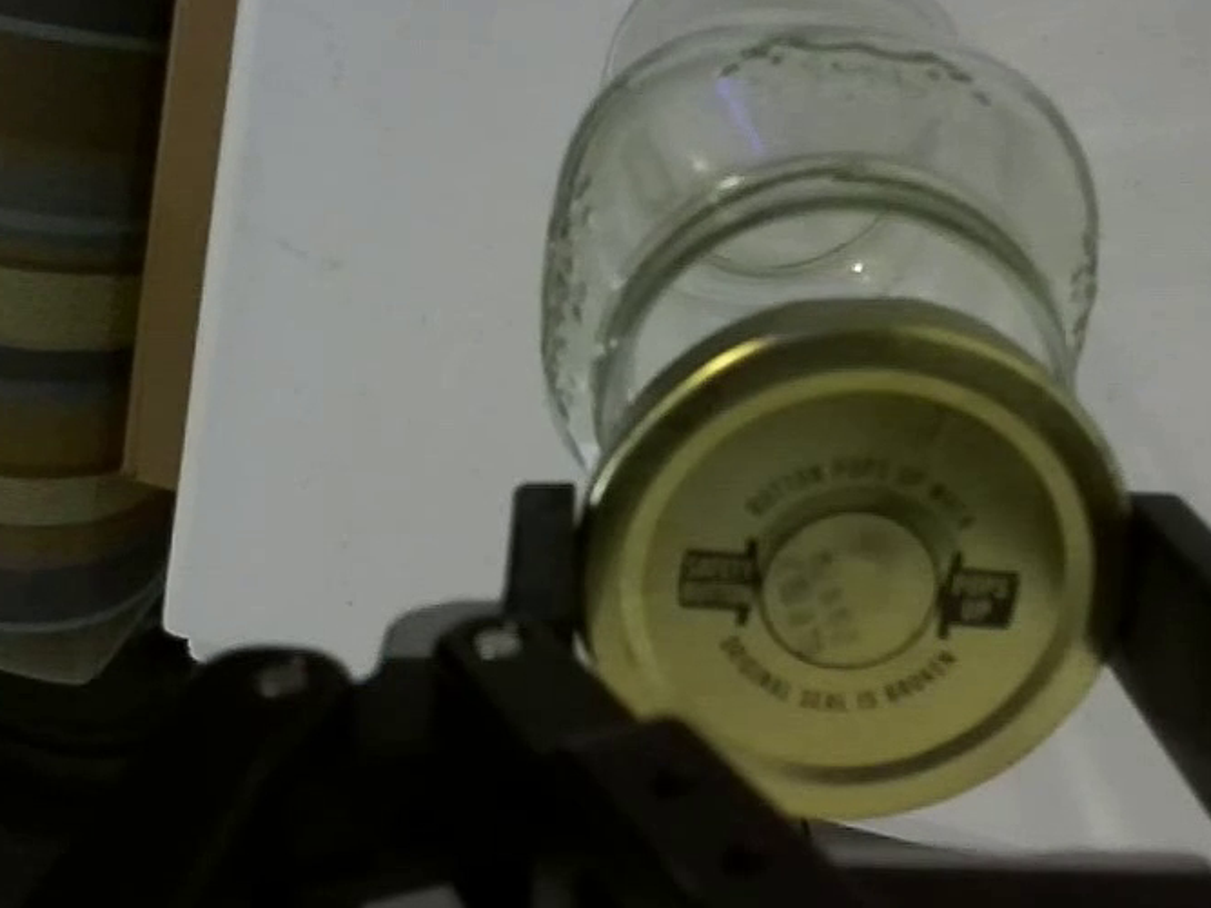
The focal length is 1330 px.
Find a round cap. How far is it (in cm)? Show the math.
Location: (852, 527)
Edges: (641, 407), (1081, 697)
Apparent span = sqrt((1081 - 641)**2 + (697 - 407)**2) = 527 px
Real span ~ 6.3 cm
Depth = focal length * real span / apparent span = 1330 * 6.3 / 527 = 15.9 cm
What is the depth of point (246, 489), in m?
0.372
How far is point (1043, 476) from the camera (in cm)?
14.8
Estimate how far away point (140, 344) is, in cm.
40.1
